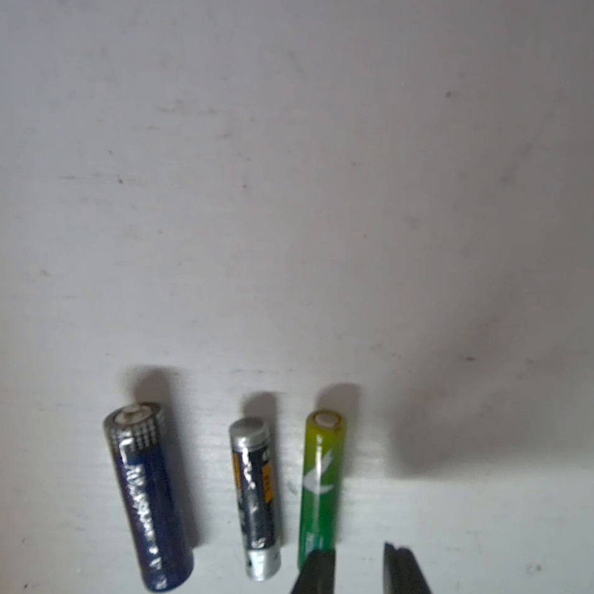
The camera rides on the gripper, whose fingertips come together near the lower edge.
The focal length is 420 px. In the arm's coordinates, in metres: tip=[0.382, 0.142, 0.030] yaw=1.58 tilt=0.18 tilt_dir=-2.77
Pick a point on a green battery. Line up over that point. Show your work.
Green battery: pixel (326, 422)
Going straight down, the gripper lands at: (358, 511)
Gap right in the image ≈ -0.008 m
Gap up in the image ≈ 0.027 m
Image right, in the arm's axes = (cos(yaw), sin(yaw)) = (cos(1.58), sin(1.58)) = (-0.009, 1.000)
Image up, in the arm's axes = (-sin(yaw), cos(yaw)) = (-1.000, -0.009)
Move = gap right · image right + gap up · image up = -0.008 · (-0.009, 1.000) + 0.027 · (-1.000, -0.009) = (-0.027, -0.008) m
Goal = tip + move = (0.382, 0.142) + (-0.027, -0.008) = (0.355, 0.134) m
Distance to move = √((-0.027)² + (-0.008)²) = 0.028 m
Already lined up (within 0.02 m)? 0.028 ≥ 0.02, so no
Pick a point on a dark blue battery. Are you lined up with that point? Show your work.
Dark blue battery: pixel (132, 427)
Going straight down, the gripper lands at: (358, 511)
Gap right in the image ≈ -0.052 m
Gap up in the image ≈ 0.028 m
Image right, in the arm's axes = (cos(yaw), sin(yaw)) = (cos(1.58), sin(1.58)) = (-0.009, 1.000)
Image up, in the arm's axes = (-sin(yaw), cos(yaw)) = (-1.000, -0.009)
Move = gap right · image right + gap up · image up = -0.052 · (-0.009, 1.000) + 0.028 · (-1.000, -0.009) = (-0.028, -0.052) m
Goal = tip + move = (0.382, 0.142) + (-0.028, -0.052) = (0.354, 0.090) m
Distance to move = √((-0.028)² + (-0.052)²) = 0.059 m
Lined up (within 0.02 m)? 0.059 ≥ 0.02, so no
